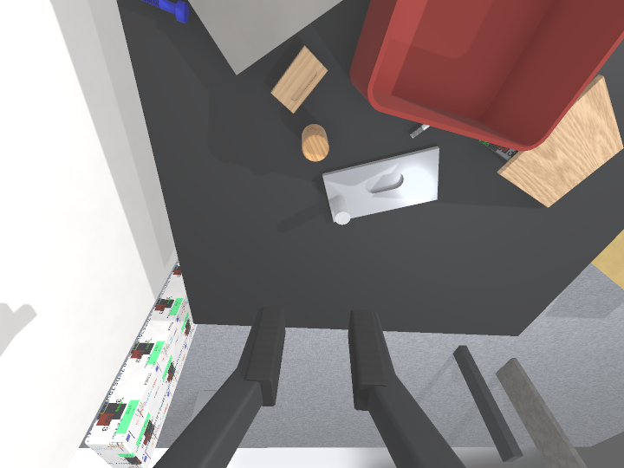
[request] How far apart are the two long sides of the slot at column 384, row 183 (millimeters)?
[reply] ~29 millimeters.
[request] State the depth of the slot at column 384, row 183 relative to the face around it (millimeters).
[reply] ~7 millimeters.
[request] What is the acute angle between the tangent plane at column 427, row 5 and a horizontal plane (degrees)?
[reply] ~0 degrees.
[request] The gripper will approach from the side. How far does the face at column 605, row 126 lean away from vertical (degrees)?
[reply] ~67 degrees.
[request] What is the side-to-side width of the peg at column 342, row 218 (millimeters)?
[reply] ~24 millimeters.
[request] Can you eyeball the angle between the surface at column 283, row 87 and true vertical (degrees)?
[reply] ~90 degrees.
